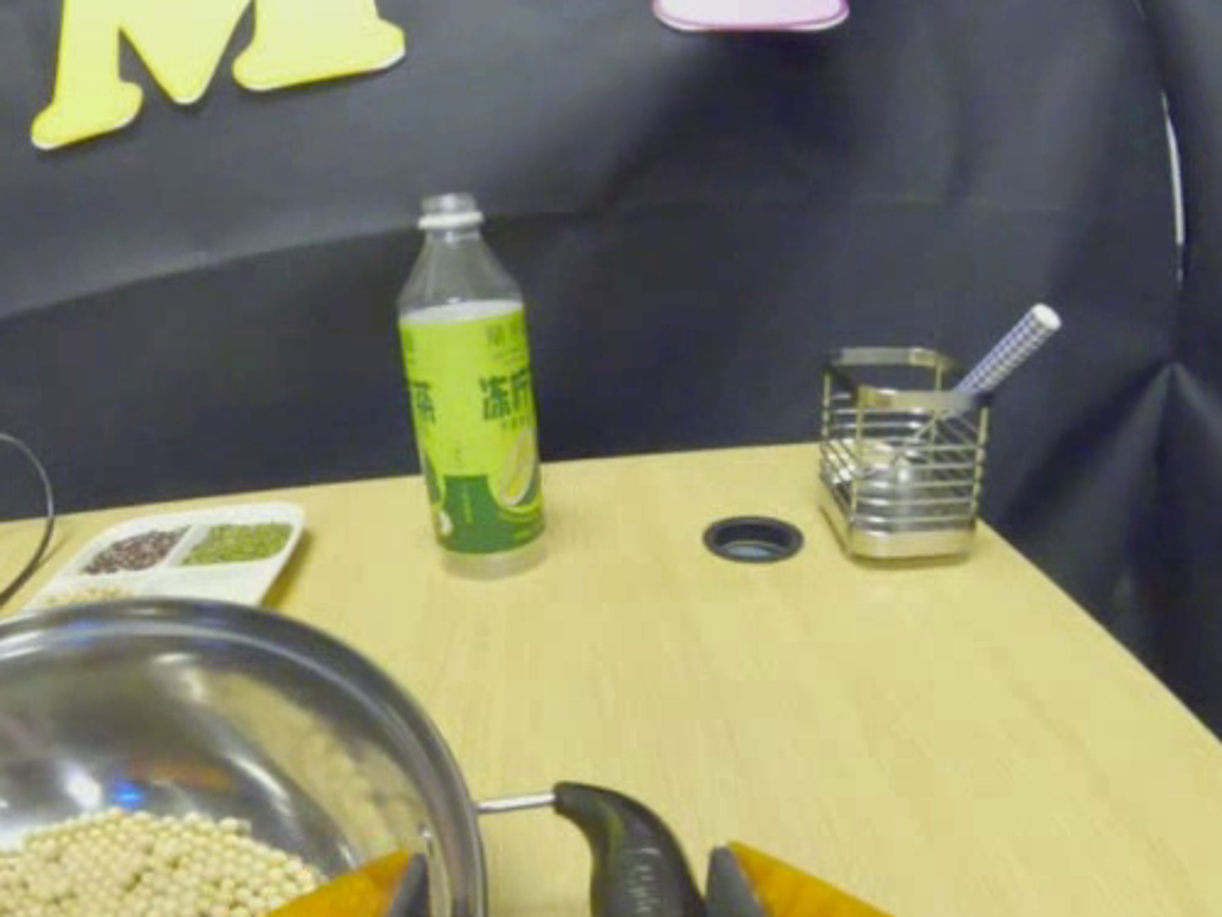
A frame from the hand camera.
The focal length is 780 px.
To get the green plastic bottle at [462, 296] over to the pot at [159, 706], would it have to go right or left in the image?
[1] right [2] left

[2]

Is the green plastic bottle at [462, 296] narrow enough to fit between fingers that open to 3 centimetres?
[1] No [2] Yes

[1]

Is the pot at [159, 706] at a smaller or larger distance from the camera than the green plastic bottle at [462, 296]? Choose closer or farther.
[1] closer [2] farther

[1]

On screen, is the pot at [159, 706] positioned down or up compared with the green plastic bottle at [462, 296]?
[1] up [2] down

[2]

